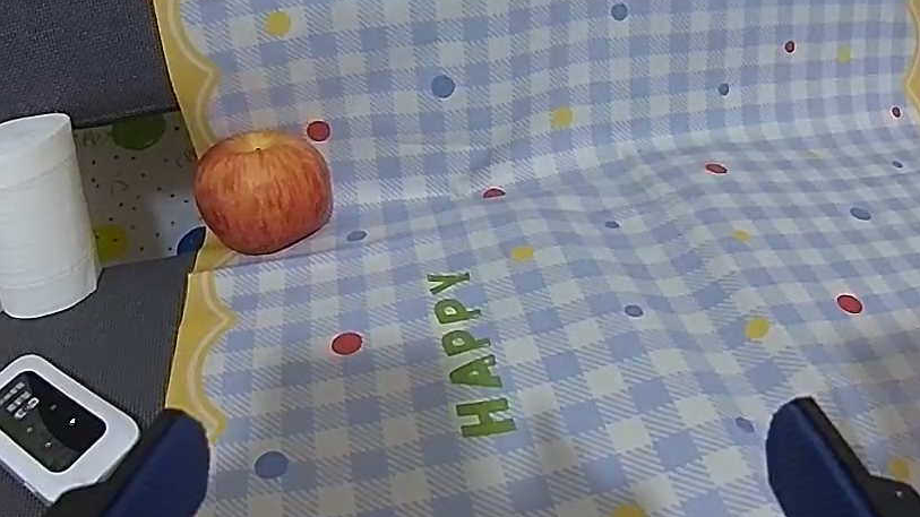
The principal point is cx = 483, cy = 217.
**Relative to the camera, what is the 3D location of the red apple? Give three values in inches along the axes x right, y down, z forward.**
(-4.9, -0.7, 14.8)

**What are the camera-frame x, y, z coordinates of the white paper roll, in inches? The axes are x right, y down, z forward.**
(-10.0, -0.2, 12.9)

